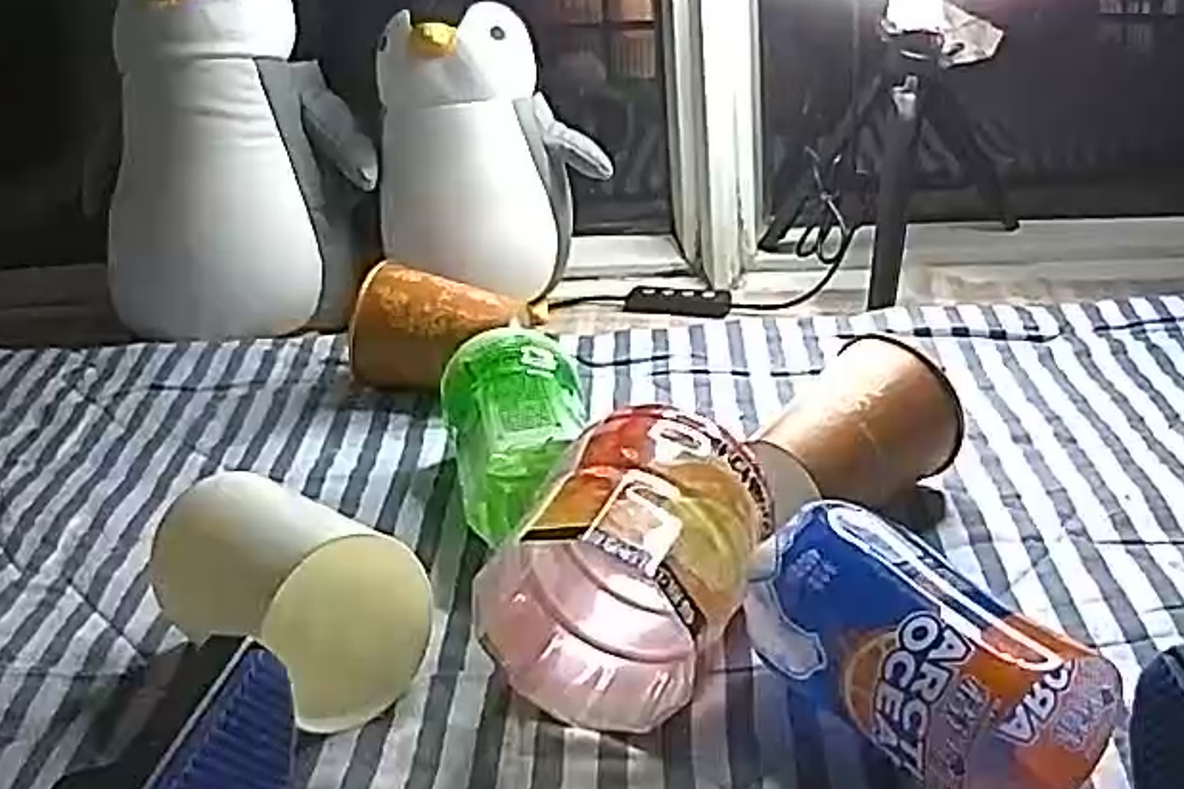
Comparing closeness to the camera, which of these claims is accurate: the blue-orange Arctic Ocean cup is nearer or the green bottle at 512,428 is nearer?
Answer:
the blue-orange Arctic Ocean cup is nearer
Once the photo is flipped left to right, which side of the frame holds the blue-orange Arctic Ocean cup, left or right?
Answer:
left
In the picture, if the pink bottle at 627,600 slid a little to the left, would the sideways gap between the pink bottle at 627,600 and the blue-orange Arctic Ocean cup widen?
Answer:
yes
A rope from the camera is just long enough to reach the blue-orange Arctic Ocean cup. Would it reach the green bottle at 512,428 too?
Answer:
no
